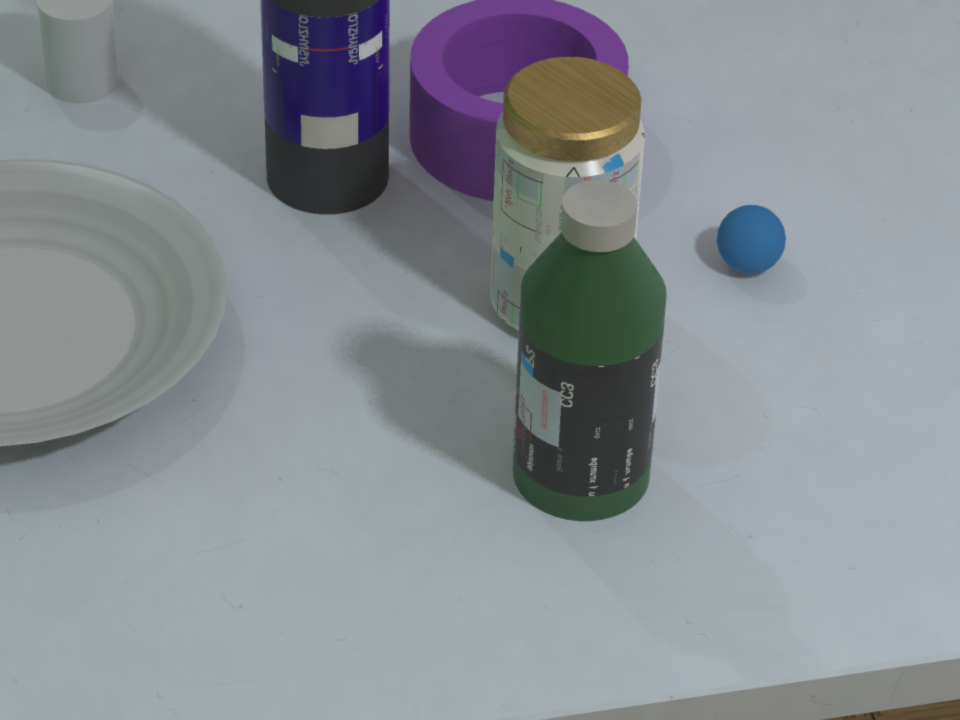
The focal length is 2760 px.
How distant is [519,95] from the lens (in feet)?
3.95

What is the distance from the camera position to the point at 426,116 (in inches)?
52.66

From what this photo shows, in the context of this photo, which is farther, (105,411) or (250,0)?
(250,0)

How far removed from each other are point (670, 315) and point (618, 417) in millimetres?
149

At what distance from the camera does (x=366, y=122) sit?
1.30 metres

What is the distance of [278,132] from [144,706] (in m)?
0.33

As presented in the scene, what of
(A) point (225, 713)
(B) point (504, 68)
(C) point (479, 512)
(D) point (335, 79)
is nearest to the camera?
(A) point (225, 713)

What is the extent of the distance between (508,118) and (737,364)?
0.16m

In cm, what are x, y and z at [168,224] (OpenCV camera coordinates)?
(-14.6, -6.3, 129.2)

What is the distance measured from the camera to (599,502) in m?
1.18

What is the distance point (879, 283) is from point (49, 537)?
41.0 centimetres

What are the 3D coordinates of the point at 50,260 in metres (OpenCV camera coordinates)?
(-0.201, -0.047, 1.295)

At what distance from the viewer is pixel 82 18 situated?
4.465ft

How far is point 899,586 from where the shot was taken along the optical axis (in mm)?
1158

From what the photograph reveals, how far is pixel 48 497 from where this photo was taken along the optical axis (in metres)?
1.18

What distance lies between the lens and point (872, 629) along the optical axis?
3.737 feet

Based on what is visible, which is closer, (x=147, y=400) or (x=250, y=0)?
(x=147, y=400)
